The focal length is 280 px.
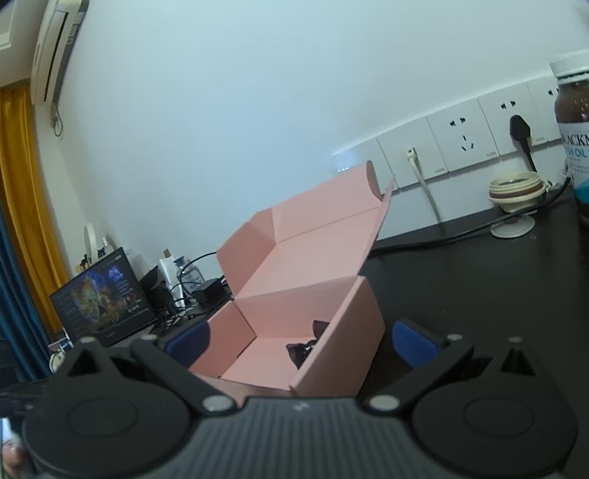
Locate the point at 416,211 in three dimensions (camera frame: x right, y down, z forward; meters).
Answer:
(0.193, -0.045, 0.415)

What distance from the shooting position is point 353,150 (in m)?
0.433

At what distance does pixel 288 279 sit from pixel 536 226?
29.1 centimetres

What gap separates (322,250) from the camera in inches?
11.82

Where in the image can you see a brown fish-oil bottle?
[581,146]

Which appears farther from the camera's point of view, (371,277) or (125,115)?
(125,115)

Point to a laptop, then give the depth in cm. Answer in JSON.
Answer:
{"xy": [104, 298], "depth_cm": 69.9}

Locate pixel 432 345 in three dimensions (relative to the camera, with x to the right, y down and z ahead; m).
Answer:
(0.049, 0.037, 0.087)

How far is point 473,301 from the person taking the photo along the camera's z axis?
198 mm

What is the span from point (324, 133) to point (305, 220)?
7.07 inches

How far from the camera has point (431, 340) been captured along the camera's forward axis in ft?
0.294

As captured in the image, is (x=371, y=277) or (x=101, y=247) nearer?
(x=371, y=277)

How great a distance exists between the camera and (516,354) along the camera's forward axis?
6.3 cm

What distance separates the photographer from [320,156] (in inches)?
18.67

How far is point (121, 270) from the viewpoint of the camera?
2.329ft

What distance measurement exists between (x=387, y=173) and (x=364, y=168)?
0.128m

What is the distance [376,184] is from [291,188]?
0.240 meters

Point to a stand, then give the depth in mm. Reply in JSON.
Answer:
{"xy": [515, 192], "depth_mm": 261}

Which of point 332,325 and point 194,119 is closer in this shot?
point 332,325

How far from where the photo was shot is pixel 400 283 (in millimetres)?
294
